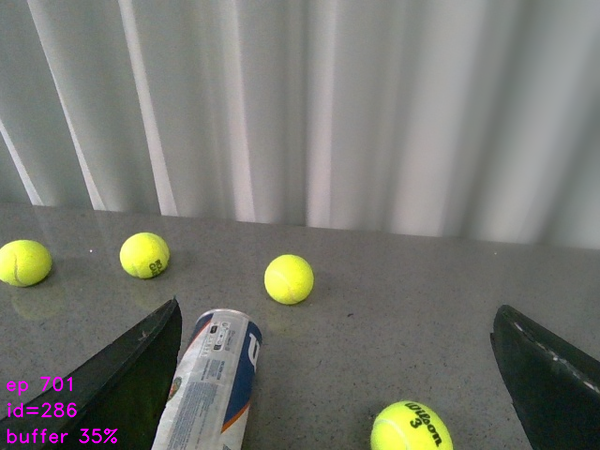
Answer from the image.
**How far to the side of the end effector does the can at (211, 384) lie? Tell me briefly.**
For the can at (211, 384): 89 mm to the left.

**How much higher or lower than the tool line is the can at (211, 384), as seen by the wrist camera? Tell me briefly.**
Target offset 220 mm down.

